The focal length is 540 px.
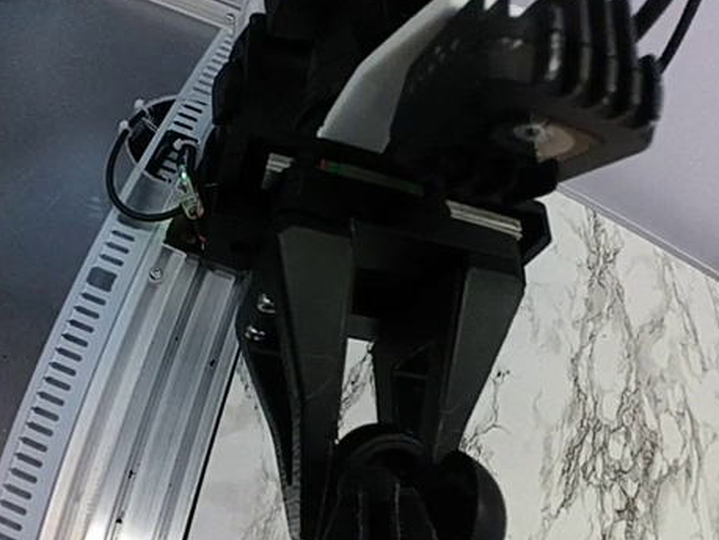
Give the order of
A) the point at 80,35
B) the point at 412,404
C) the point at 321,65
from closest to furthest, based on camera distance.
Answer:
the point at 412,404, the point at 321,65, the point at 80,35

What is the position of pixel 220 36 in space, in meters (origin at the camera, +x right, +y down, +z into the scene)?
(-0.144, -0.237, 0.507)

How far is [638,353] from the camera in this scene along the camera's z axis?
53.9cm

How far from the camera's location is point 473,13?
8.1 cm

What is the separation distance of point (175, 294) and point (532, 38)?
34.7 cm

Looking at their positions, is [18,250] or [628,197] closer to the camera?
[18,250]

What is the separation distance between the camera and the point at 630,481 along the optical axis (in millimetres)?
458

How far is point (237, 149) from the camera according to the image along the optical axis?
5.61 inches

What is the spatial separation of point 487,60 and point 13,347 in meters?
0.355

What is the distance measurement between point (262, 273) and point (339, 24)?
126mm

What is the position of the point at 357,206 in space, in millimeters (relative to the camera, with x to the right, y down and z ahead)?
(-1, -16, 137)

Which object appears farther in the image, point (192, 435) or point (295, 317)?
point (192, 435)

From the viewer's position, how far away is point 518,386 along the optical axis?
457mm

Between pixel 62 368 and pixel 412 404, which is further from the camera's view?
pixel 62 368

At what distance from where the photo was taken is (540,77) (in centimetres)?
7.0

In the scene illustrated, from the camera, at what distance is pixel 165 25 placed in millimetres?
483

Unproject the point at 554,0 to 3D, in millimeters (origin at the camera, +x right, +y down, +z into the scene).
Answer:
(30, -41, 73)

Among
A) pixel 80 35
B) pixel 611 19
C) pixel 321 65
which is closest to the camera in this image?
pixel 611 19

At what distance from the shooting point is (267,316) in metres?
0.154

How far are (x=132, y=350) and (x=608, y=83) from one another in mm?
345

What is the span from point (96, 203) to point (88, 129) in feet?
0.239

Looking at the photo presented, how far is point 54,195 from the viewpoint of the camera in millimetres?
367

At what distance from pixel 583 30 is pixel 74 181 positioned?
403mm
